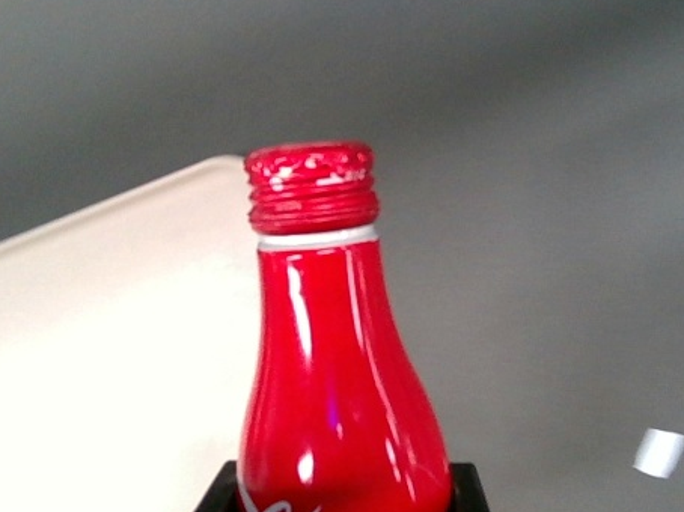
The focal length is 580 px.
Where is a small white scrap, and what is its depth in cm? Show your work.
Pixel: (660, 452)
Opposite edges: (651, 476), (667, 430)
Size in the image = √((667 − 651)² + (476 − 430)²) = 49 px
True size ≈ 2.9 cm
Distance = focal length × true size / size in the image = 580 × 2.9 / 49 = 34.3 cm
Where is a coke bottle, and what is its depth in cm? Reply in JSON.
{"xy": [336, 440], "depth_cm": 11.2}
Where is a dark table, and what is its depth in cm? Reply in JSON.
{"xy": [613, 157], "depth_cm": 32.2}
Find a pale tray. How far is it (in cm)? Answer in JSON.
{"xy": [58, 380], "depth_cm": 35.4}
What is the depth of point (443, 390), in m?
0.35
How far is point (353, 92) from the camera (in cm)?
32.4
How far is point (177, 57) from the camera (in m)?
0.33
